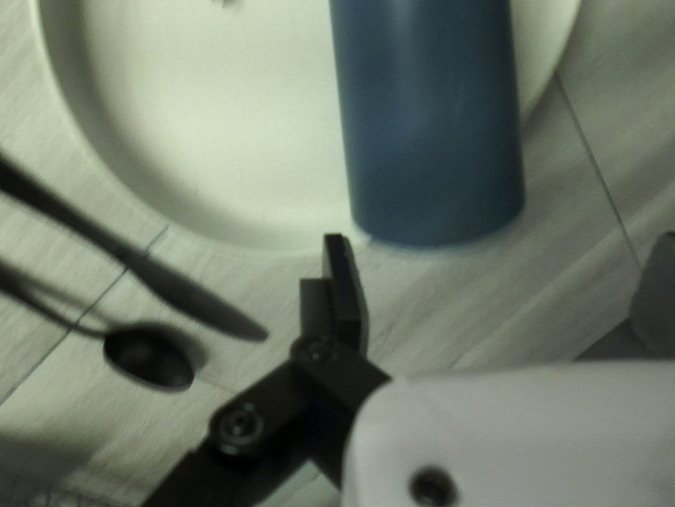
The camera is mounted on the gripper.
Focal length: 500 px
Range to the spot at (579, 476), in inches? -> 2.8 in
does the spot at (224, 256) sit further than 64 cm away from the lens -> nope
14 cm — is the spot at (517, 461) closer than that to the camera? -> yep
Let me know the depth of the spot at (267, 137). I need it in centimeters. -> 26.2 cm
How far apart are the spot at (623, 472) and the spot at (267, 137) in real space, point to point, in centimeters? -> 22.3 cm
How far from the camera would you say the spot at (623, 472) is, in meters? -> 0.072 m
